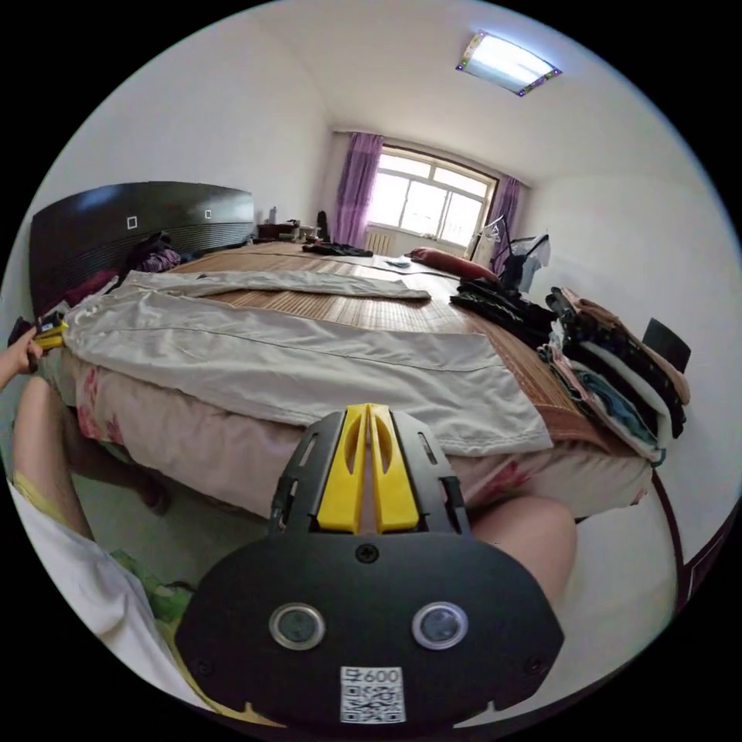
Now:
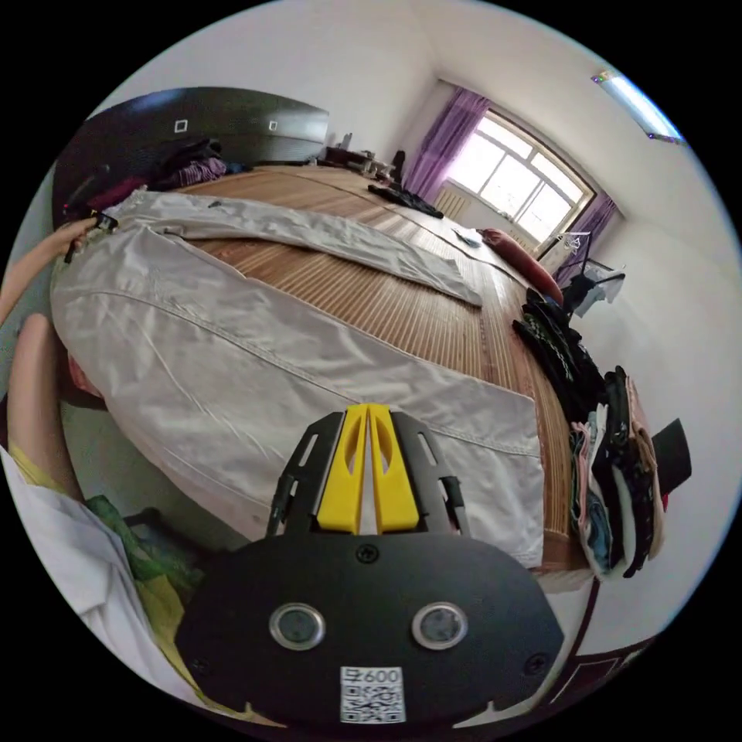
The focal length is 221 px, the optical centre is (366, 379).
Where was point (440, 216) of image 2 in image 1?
[370, 254]
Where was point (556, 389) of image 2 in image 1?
[511, 331]
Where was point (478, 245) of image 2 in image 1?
[408, 264]
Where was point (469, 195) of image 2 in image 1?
[392, 230]
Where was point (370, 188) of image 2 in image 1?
[304, 249]
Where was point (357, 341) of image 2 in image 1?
[322, 326]
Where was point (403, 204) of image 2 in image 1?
[336, 253]
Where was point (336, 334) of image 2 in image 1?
[307, 325]
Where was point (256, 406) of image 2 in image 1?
[258, 365]
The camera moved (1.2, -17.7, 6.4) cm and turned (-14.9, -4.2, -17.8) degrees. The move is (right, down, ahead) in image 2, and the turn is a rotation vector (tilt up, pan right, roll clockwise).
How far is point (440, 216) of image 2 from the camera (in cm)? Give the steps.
In image 1: (370, 254)
Lens distortion: too large to triangulate
Depth by eye: about 134.9 cm
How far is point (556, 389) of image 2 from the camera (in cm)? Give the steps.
In image 1: (511, 331)
Lens distortion: too large to triangulate
Depth by eye: about 50.0 cm
